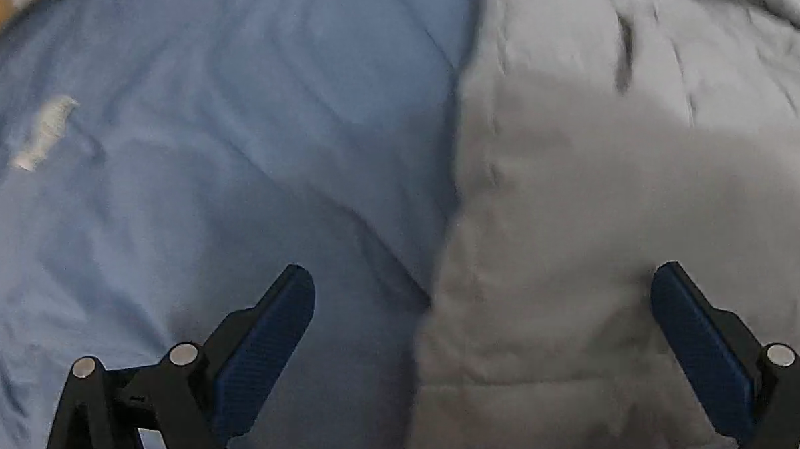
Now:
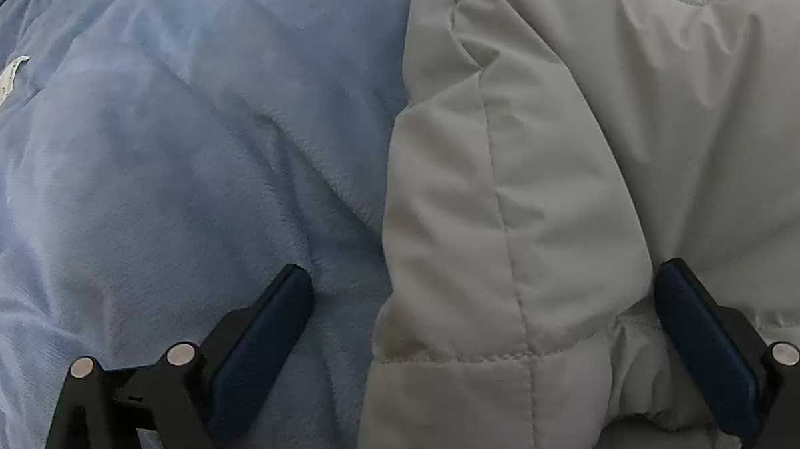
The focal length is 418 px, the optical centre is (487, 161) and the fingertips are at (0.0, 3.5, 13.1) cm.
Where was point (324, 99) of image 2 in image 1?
[383, 191]
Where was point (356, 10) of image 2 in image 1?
[404, 110]
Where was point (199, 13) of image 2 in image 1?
[256, 93]
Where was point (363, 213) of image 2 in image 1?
[411, 269]
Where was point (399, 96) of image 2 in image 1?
[449, 195]
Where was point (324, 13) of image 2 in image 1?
[375, 110]
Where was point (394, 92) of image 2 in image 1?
[443, 189]
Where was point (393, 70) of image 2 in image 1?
[442, 171]
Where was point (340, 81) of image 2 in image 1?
[395, 177]
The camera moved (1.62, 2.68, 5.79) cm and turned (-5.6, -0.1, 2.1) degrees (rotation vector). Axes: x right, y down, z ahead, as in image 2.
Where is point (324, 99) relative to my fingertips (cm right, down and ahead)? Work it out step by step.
Same point in image 1: (383, 191)
Lens distortion: too large to triangulate
Depth by eye ≈ 18.1 cm
Right of the camera ≈ -7.5 cm
Down from the camera ≈ -2.9 cm
From the fingertips = (right, down, depth) - fingertips = (-7.5, -2.9, 18.1) - (0.0, 3.5, 13.1) = (-7.5, -6.4, 5.0) cm
Between the fingers? no
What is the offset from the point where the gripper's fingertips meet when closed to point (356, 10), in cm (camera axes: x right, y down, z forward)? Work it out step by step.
Same point in image 1: (404, 110)
Lens distortion: too large to triangulate
Depth by eye ≈ 22.5 cm
Right of the camera ≈ -7.6 cm
Down from the camera ≈ -8.9 cm
From the fingertips = (right, down, depth) - fingertips = (-7.6, -8.9, 22.5) - (0.0, 3.5, 13.1) = (-7.6, -12.4, 9.4) cm
Between the fingers? no
